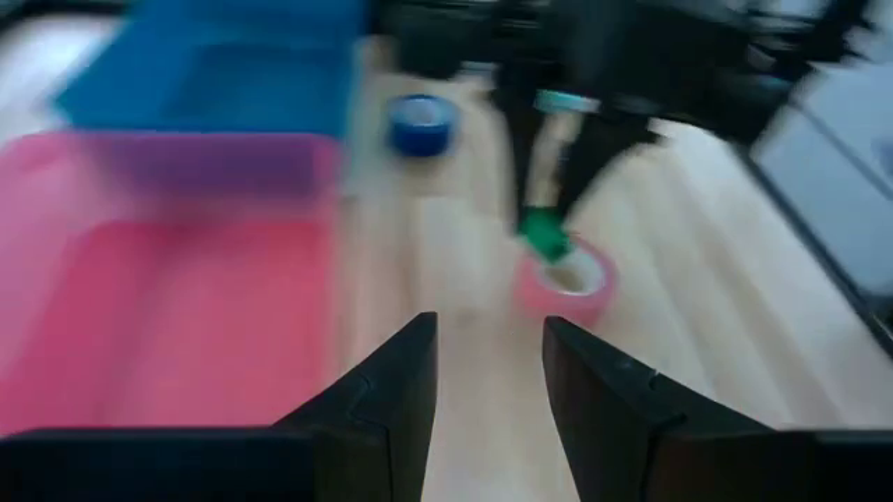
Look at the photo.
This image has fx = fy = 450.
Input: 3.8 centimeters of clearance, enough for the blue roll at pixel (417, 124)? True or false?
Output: false
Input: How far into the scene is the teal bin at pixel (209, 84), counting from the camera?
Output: 42.4 centimeters
